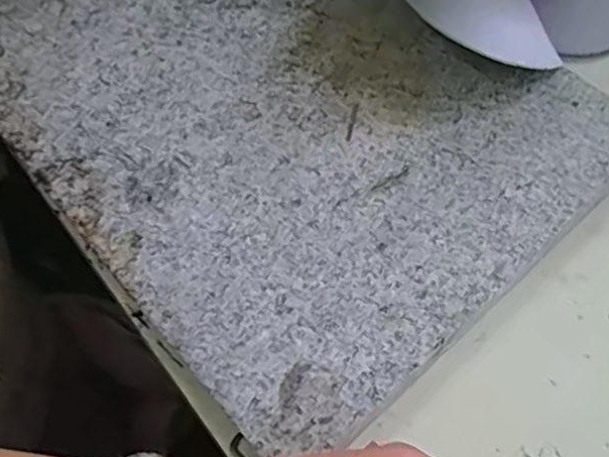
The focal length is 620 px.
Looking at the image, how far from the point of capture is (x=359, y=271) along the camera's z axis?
360mm

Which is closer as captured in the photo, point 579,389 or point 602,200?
point 579,389

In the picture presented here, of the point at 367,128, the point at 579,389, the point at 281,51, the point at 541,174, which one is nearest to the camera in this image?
the point at 579,389

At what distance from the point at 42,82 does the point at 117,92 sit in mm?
61

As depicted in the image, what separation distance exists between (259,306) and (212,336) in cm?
3.1

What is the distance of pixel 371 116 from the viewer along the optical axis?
1.343 ft

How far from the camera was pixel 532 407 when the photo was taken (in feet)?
1.080

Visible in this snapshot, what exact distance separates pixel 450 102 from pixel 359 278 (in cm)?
13.5

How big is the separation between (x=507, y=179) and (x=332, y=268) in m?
0.119

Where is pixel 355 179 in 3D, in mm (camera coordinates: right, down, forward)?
(34, -30, 390)

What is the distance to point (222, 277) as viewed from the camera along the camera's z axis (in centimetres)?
37.5

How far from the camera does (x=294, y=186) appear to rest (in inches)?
15.59

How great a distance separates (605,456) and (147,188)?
0.313 m

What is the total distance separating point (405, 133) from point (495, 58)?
72 millimetres

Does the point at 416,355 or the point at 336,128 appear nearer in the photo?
the point at 416,355

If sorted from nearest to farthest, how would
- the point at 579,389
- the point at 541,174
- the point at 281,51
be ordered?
the point at 579,389 < the point at 541,174 < the point at 281,51

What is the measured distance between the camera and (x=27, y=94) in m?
0.475

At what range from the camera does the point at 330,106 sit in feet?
1.377

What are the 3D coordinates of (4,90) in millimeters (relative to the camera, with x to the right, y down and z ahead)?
(-214, -99, 481)

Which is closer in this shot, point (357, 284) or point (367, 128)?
point (357, 284)

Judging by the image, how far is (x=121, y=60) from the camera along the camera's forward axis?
47.6cm

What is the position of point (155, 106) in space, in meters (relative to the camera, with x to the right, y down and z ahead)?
(-0.100, -0.084, 0.449)

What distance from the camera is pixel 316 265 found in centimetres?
36.7
